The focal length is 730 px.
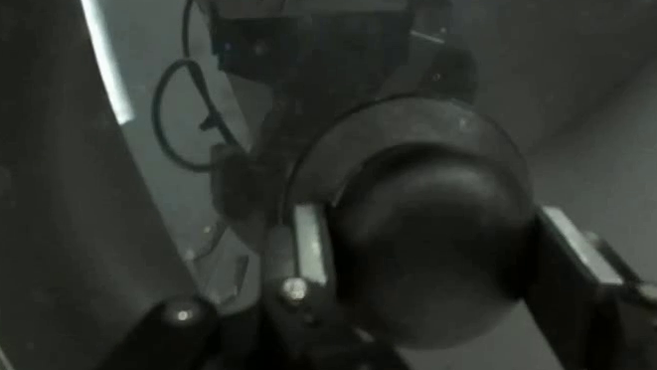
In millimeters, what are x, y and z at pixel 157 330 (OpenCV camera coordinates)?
(-27, 23, 113)

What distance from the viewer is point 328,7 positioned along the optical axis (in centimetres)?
19.5

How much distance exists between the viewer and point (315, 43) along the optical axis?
0.197 meters

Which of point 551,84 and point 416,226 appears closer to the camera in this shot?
point 416,226

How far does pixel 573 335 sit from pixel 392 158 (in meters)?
0.051

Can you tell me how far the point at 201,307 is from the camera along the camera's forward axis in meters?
0.119

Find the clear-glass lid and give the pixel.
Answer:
[128, 208]

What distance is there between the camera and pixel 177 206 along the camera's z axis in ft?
0.672

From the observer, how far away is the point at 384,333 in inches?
6.34

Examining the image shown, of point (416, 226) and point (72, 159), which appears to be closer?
point (416, 226)

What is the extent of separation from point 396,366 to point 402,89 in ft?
0.373

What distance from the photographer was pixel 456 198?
6.10 inches

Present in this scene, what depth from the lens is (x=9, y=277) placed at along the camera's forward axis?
0.207 meters

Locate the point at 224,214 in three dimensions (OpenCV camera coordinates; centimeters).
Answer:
(-3.0, 0.8, 20.6)

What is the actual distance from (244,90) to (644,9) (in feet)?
0.366

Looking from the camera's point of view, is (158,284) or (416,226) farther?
(158,284)

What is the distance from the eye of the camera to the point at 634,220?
0.217 m

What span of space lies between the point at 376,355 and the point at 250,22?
11.6cm
